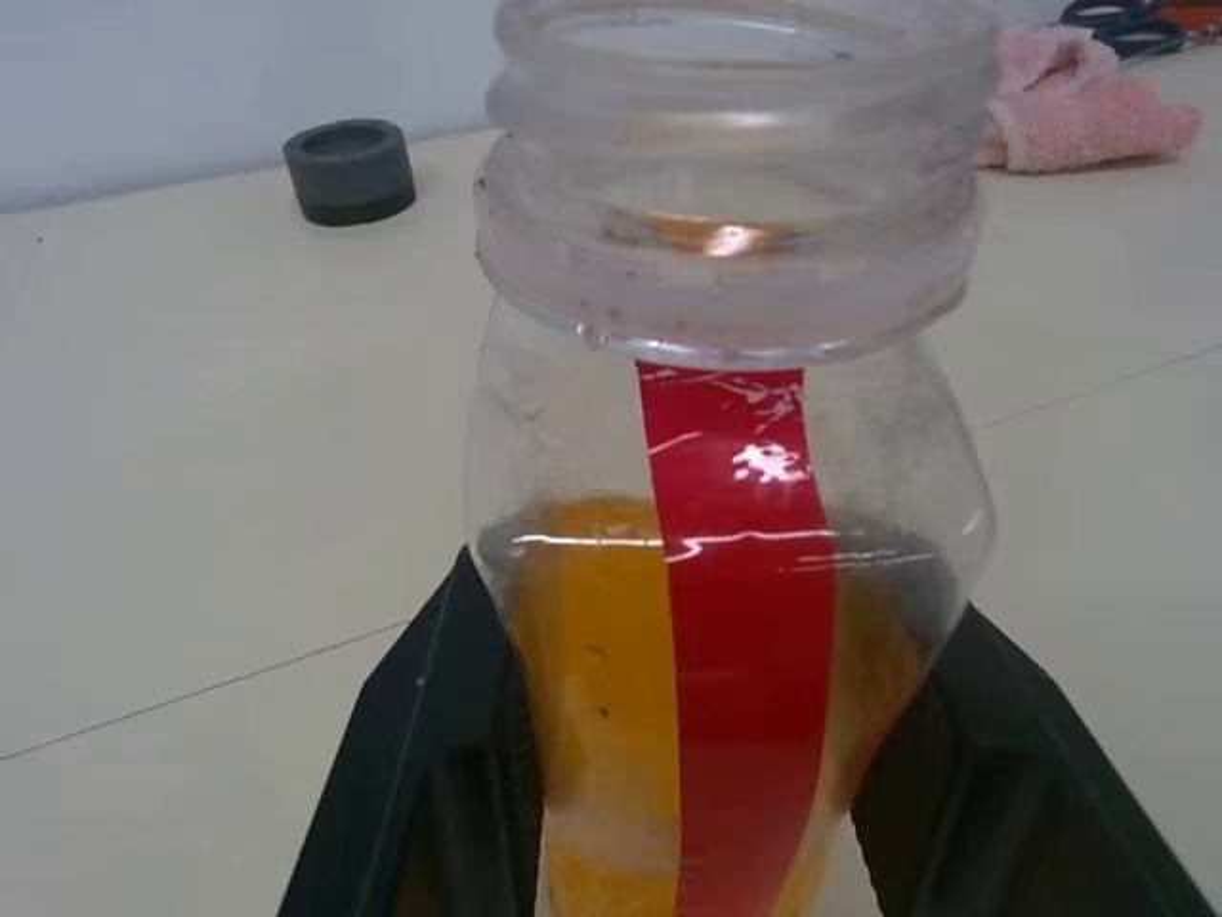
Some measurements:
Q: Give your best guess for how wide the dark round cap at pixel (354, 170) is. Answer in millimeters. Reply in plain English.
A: The width across the dark round cap at pixel (354, 170) works out to 61 mm.
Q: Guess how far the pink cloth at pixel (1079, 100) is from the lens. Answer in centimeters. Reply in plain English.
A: In camera coordinates, the pink cloth at pixel (1079, 100) has a depth of 40.0 cm.
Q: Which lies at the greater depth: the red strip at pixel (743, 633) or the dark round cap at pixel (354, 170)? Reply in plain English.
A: Looking at the red strip at pixel (743, 633) and the dark round cap at pixel (354, 170), the one further back is the dark round cap.
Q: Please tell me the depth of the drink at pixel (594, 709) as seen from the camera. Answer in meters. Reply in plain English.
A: The camera sees the drink at pixel (594, 709) at a depth of 0.064 m.
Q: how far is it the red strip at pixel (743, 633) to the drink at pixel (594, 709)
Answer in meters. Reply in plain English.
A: Measured in 3D, the distance from the red strip at pixel (743, 633) to the drink at pixel (594, 709) is 0.015 m.
